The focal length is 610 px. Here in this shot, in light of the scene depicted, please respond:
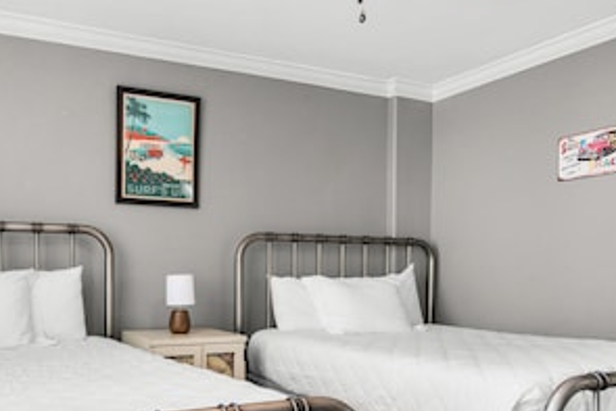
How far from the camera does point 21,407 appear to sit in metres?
1.37

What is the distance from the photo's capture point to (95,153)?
3396mm

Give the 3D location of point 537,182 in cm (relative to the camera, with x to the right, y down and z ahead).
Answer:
(135, -11, 399)

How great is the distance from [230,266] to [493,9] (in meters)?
1.99

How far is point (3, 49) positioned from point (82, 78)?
436mm

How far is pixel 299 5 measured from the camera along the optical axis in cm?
327

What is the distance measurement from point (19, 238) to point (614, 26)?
11.0 ft

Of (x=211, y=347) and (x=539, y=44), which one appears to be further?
(x=539, y=44)

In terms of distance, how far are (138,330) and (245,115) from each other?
61.1 inches

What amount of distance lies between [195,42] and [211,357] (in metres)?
1.86

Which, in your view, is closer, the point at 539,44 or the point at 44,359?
the point at 44,359

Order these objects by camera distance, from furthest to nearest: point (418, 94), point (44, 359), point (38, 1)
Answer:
point (418, 94) → point (38, 1) → point (44, 359)

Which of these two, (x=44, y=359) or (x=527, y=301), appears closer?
(x=44, y=359)

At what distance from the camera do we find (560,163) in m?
3.87

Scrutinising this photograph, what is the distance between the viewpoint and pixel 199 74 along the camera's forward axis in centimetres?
385

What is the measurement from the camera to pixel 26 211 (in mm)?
3130

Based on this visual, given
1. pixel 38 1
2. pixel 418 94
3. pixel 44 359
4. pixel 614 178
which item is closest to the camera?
pixel 44 359

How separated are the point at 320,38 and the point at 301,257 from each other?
1362mm

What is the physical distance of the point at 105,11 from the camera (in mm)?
3196

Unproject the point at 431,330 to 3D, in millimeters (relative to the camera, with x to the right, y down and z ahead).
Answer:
(716, 768, 3737)

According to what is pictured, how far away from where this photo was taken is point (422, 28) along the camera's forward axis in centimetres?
366

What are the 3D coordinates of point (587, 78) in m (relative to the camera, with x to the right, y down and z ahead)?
(1.51, -0.67, 3.81)

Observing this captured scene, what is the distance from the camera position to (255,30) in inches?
141
